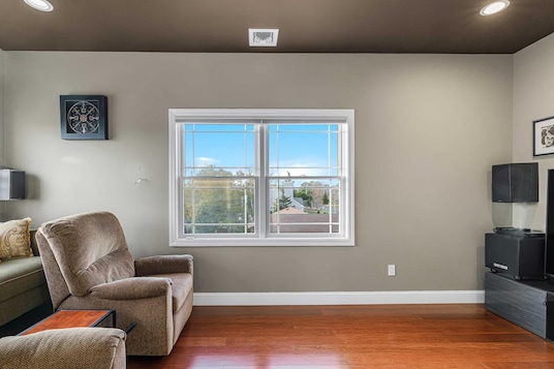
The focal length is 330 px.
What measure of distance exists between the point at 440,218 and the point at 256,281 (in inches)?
82.7

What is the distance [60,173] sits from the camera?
3.33 meters

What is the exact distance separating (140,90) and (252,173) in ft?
4.88

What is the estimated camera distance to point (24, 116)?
3323mm

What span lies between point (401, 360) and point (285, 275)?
4.50ft

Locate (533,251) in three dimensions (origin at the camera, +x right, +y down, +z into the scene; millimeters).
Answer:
(2348, 618, 3114)

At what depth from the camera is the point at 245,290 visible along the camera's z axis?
3453 mm

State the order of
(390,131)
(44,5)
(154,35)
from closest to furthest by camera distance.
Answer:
1. (44,5)
2. (154,35)
3. (390,131)

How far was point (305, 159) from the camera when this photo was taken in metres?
3.61

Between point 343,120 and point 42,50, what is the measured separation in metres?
3.26

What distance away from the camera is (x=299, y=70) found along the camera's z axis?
11.5ft

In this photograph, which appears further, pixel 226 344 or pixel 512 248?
pixel 512 248

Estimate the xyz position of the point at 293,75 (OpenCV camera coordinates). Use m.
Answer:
(0.16, -1.16, 3.50)

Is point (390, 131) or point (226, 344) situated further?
point (390, 131)

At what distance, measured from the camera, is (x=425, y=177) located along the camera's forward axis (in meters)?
3.61

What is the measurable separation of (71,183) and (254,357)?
8.43 ft

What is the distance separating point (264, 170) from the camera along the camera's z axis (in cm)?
355

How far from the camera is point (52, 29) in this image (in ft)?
9.45

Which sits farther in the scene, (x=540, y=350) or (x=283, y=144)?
(x=283, y=144)

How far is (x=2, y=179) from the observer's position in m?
3.02

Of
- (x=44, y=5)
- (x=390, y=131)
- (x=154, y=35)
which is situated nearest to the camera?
(x=44, y=5)

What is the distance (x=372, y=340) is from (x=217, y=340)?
128 cm

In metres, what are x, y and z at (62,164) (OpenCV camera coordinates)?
(-2.29, -0.21, 3.34)
